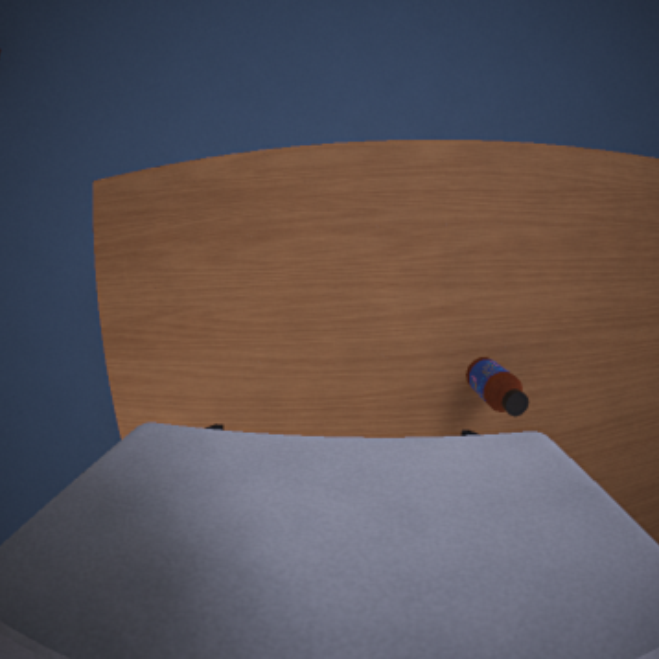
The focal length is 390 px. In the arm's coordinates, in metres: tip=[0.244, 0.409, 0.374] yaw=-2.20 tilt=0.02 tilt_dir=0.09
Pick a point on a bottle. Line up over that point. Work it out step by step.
Bottle: pixel (497, 387)
Spot straight below the gripper: (349, 311)
Offset right in the picture ≈ 0.182 m
Offset up in the picture ≈ -0.074 m
Picture right, in the arm's axes = (cos(yaw), sin(yaw)) = (cos(-2.20), sin(-2.20)) = (-0.589, -0.808)
Picture up, in the arm's axes = (-sin(yaw), cos(yaw)) = (0.808, -0.589)
Move = offset right × picture right + offset up × picture up = 0.182 × (-0.589, -0.808) + (-0.074) × (0.808, -0.589) = (-0.167, -0.103) m
Goal = tip + move = (0.244, 0.409) + (-0.167, -0.103) = (0.077, 0.306) m
Distance to move = √((-0.167)² + (-0.103)²) = 0.196 m
Lined up to begin with (within 0.02 m)? 0.196 ≥ 0.02, so no
